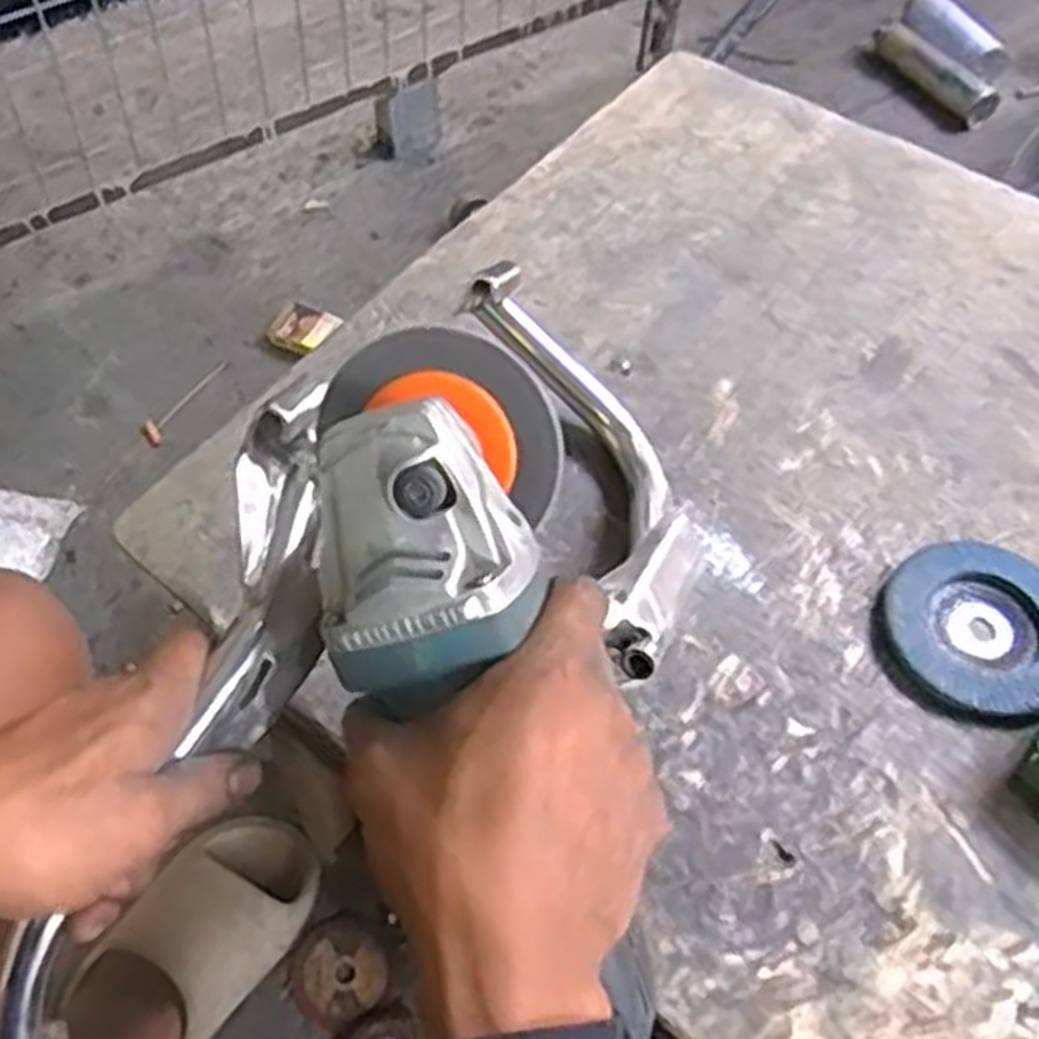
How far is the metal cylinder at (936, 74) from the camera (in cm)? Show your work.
Endpoints: (880, 25), (991, 116)
True size ≈ 20.1 cm
Apparent size = √((991 - 880)² + (116 - 25)²) = 144 px
Focal length ≈ 1080 px
Depth = focal length × true size / apparent size = 1080 × 20.1 / 144 = 150.8 cm
